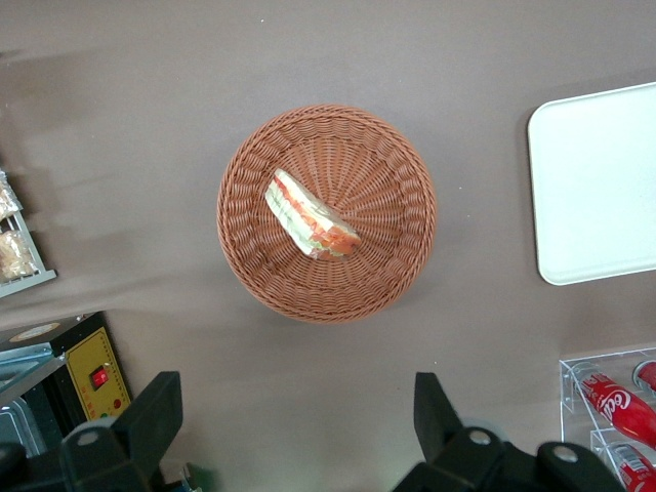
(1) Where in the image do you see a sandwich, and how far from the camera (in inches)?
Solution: (311, 216), 18.8 inches
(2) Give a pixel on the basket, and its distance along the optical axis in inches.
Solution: (405, 256), 22.1 inches
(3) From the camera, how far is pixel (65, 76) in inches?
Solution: Pixel (65, 76) sits 21.7 inches from the camera.
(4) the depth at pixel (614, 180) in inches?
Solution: Pixel (614, 180) appears at a camera distance of 22.3 inches.
